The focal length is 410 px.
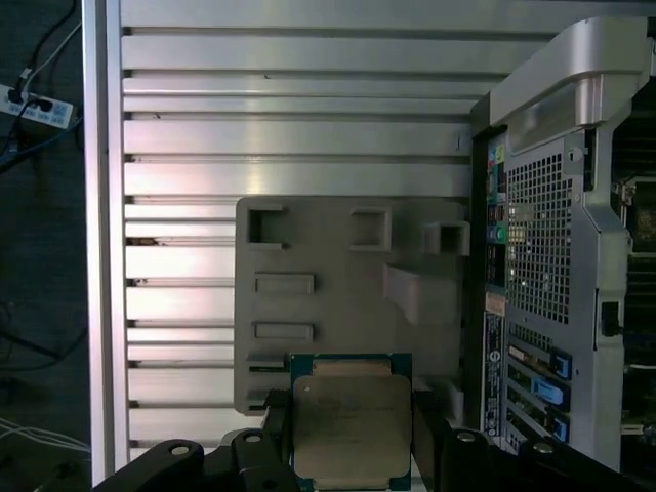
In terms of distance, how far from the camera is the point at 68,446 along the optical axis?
122.8cm

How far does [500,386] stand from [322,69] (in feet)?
1.134

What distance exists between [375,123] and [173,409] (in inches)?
13.37

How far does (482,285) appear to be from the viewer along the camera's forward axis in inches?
14.94

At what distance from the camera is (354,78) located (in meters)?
0.385

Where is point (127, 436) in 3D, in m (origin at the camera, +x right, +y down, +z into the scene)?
(-0.196, 0.181, 0.393)

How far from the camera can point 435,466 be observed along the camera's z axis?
111mm

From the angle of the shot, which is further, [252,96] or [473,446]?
[252,96]

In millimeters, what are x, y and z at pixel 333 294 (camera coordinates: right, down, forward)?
(5, 41, 385)

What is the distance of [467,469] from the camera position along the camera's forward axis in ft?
0.315

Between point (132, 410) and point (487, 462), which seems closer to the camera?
point (487, 462)

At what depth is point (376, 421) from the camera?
142 millimetres

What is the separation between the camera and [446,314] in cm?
24.9

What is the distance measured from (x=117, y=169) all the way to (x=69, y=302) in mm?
1014

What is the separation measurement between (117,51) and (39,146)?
0.992m

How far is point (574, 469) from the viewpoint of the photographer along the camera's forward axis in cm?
9.2

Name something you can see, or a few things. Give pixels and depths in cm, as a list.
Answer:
- cpu (351, 424): 14.2 cm
- grey fixture (338, 277): 38.5 cm
